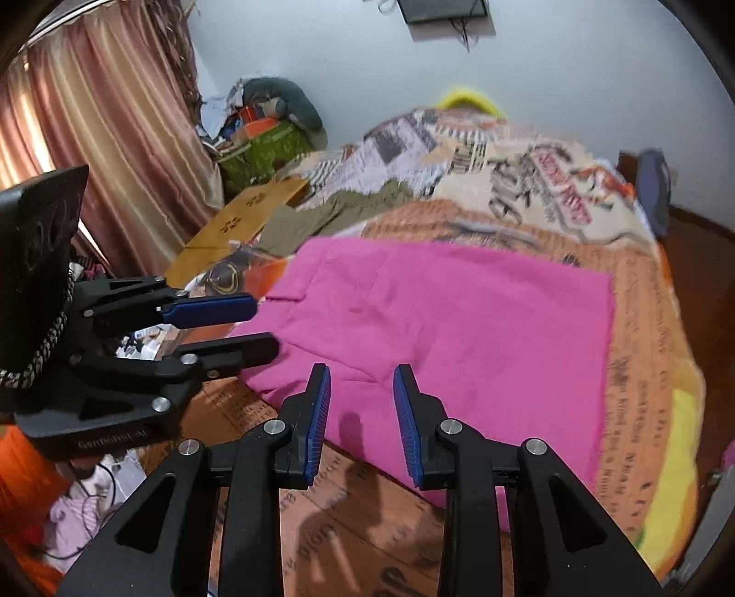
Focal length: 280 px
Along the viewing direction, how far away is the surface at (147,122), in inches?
~44.0 inches
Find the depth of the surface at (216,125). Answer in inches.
~57.1 inches
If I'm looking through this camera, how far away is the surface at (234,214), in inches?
~33.6 inches
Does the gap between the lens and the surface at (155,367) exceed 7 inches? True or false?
false
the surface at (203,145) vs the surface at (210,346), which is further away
the surface at (203,145)
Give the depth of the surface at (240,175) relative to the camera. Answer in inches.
~60.5 inches
